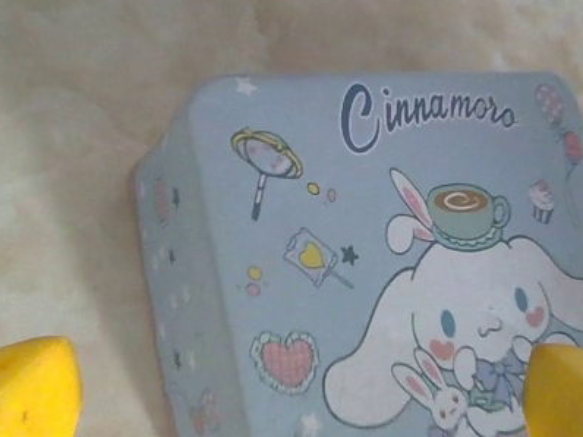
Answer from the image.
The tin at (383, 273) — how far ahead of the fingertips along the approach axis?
2.8 inches
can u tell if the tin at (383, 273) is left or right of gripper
Right
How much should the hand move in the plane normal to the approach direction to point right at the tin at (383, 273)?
Right by 0.9 inches / down by 1.3 inches
